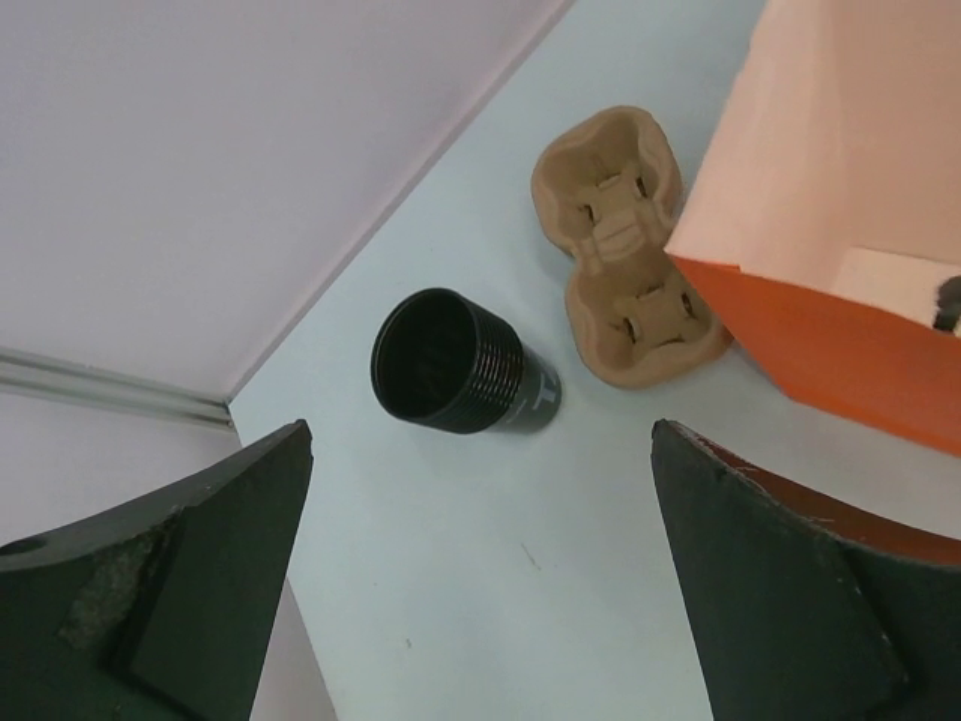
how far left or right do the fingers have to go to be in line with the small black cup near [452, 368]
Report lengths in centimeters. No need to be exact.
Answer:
Roughly 2 cm left.
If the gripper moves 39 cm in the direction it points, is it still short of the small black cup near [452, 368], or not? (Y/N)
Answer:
N
